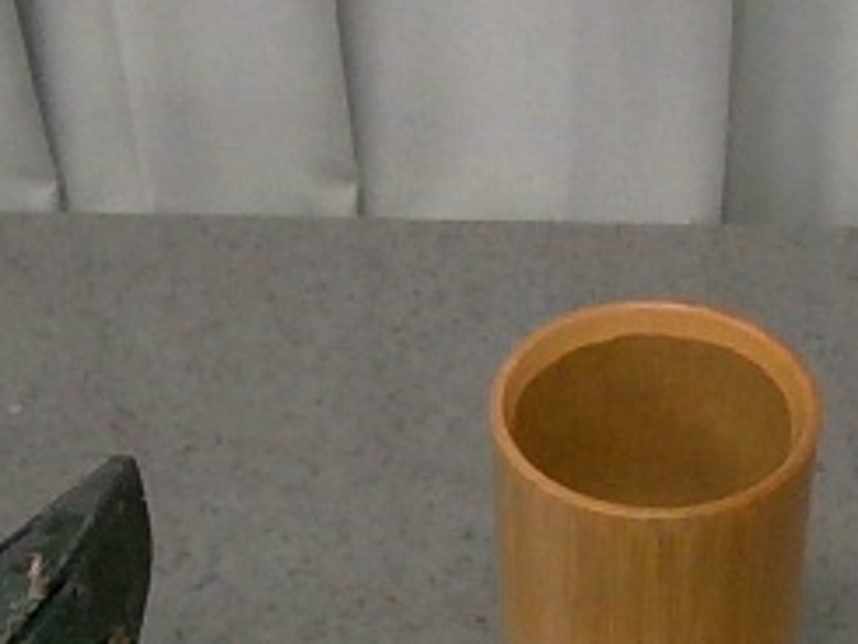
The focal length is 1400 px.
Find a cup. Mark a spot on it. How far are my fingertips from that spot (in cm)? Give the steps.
Where the fingertips would meet: at (688, 495), depth ≈ 10.0 cm
Cup: at (653, 425), depth ≈ 37.6 cm
Ahead = object depth − fingertip depth = 37.6 − 10.0 = 27.6 cm
Right of the fingertips ≈ 1.2 cm
Down from the fingertips ≈ 4.3 cm
Total distance = √(ahead² + right² + down²) = √(27.6² + 1.2² + 4.3²) = 28.0 cm
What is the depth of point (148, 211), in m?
0.659
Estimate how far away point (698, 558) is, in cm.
31.8
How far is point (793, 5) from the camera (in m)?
0.637
